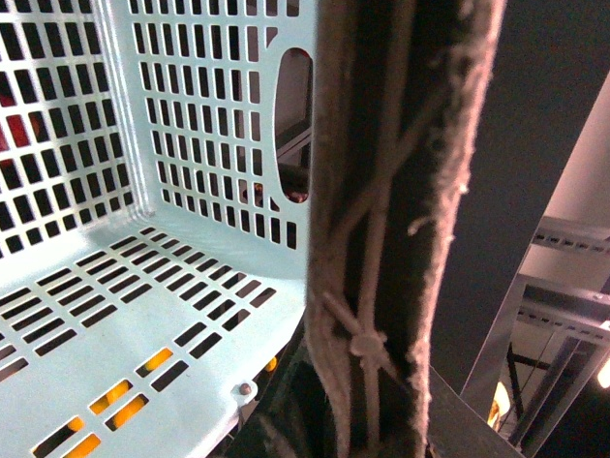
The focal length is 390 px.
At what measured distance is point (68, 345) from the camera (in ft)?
0.787

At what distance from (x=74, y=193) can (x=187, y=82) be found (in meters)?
0.127

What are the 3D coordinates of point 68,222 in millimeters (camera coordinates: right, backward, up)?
(-195, -314, 6)

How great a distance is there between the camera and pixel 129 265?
0.312 meters

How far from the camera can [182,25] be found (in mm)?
271

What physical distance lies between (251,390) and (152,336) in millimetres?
80

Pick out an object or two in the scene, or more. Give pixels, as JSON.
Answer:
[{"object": "brown handle", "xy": [381, 188]}]

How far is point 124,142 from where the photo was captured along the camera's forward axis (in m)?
0.327

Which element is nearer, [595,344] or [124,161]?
[124,161]

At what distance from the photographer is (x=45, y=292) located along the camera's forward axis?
28.0cm

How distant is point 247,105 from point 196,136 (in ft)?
0.197

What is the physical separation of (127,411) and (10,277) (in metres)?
0.154

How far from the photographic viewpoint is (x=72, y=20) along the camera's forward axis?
0.265 metres

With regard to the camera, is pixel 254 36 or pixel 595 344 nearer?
pixel 254 36

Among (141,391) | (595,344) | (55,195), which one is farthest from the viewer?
(595,344)

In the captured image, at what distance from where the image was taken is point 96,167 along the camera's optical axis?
31.3cm

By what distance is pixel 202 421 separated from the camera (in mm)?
202

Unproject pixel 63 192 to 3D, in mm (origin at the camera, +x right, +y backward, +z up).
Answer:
(-189, -299, 29)
